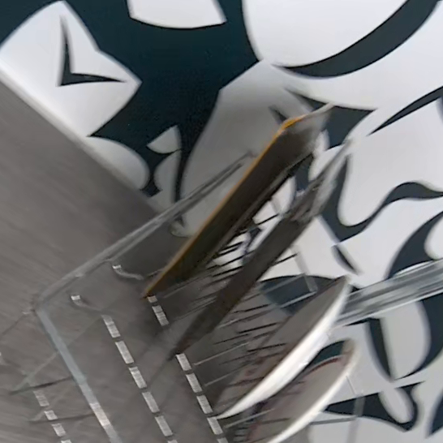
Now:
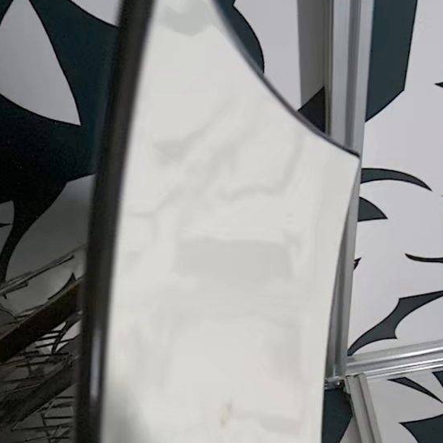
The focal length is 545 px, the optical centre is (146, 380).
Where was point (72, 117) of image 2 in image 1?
[215, 16]
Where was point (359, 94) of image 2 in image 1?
out of view
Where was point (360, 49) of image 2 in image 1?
out of view
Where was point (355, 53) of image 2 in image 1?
out of view
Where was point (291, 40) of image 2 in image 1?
out of view
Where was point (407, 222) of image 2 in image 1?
out of view
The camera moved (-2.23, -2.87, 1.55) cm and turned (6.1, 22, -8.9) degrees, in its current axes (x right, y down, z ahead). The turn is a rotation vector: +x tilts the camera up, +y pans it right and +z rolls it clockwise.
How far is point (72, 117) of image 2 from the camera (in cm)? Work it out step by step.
Same point in image 1: (215, 16)
Lens distortion: small, but non-square pixels can throw off triangulation
Depth ≈ 50.6 cm
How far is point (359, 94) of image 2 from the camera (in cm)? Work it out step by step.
Same point in image 1: out of view, so can't triangulate
Depth ≈ 45.9 cm
